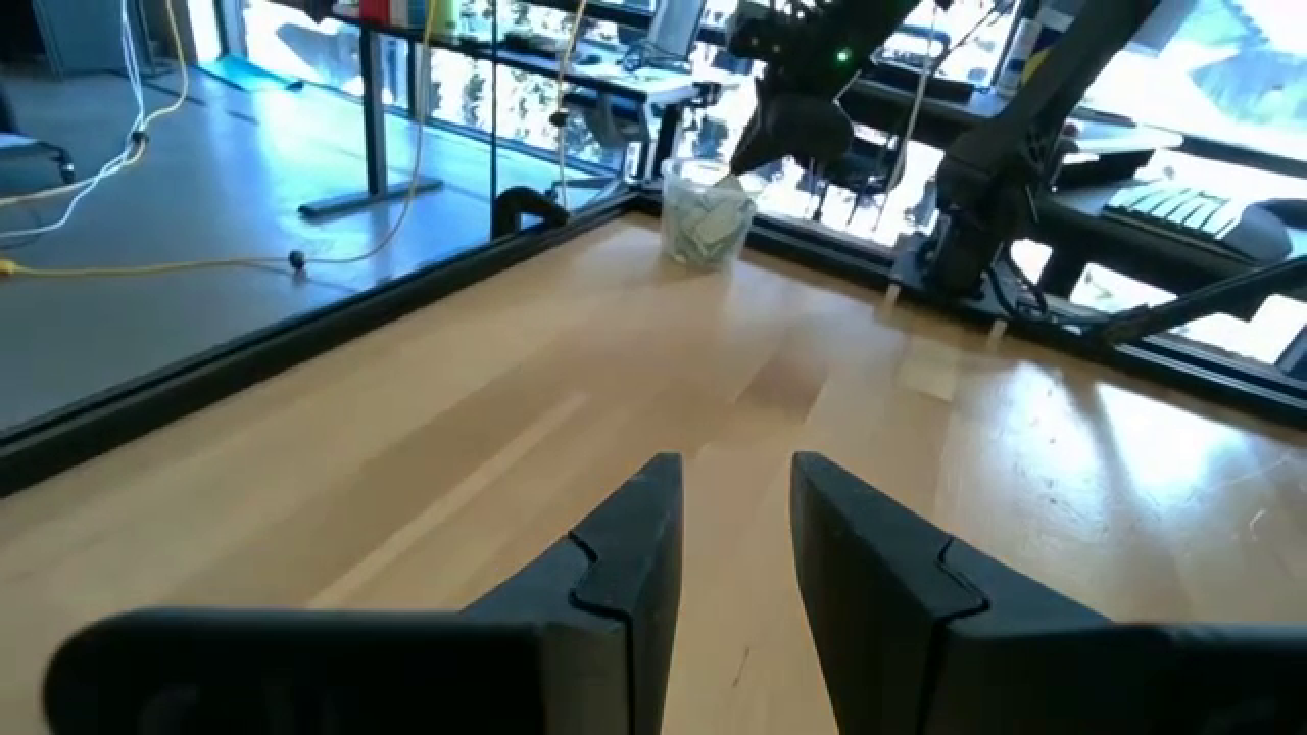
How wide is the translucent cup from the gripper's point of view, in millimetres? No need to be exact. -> I'd say 89 mm.
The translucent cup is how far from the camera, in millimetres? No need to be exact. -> Somewhere near 625 mm.
